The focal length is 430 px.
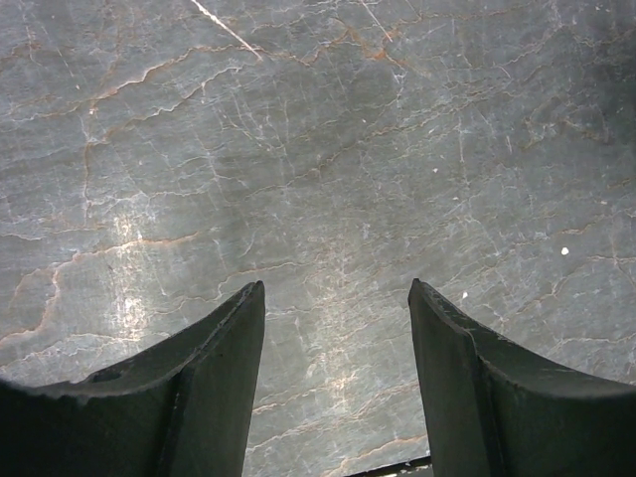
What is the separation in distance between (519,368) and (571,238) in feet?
1.032

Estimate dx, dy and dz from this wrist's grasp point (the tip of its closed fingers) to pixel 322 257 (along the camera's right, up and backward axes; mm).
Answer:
(-4, 7, -140)

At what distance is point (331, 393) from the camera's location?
30.0cm

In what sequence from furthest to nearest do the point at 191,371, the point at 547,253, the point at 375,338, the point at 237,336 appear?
the point at 547,253
the point at 375,338
the point at 237,336
the point at 191,371

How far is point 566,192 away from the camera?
333 mm

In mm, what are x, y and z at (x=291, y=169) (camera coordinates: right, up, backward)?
(-17, 45, -278)

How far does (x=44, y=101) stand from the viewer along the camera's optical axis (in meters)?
0.242

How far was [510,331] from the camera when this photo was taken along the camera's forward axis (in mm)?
332

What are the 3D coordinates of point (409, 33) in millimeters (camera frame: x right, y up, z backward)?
(63, 141, -288)

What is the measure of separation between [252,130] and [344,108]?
0.062m

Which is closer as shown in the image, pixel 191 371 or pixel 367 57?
pixel 191 371

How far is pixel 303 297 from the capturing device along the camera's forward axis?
28.9cm

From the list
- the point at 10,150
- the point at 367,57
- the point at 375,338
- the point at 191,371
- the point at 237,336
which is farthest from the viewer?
the point at 375,338

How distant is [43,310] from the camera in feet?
0.828

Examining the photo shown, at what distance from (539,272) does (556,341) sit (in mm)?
63

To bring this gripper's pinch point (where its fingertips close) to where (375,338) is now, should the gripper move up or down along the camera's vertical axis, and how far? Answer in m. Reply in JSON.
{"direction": "down", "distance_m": 0.052}

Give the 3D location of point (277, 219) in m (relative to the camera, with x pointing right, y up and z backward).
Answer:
(-0.026, 0.013, -0.279)

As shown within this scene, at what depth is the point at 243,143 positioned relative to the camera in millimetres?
270

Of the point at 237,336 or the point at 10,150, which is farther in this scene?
the point at 10,150

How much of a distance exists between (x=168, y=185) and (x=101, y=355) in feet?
0.358

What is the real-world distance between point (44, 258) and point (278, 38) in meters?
0.190

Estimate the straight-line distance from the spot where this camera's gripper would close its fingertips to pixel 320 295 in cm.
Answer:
14.4

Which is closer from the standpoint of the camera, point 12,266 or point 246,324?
point 246,324

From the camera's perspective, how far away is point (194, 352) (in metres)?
0.088

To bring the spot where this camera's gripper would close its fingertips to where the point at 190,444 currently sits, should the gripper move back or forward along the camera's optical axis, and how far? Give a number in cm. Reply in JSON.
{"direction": "back", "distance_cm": 7.4}

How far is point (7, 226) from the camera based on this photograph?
0.801 ft

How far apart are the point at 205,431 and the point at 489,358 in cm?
5.7
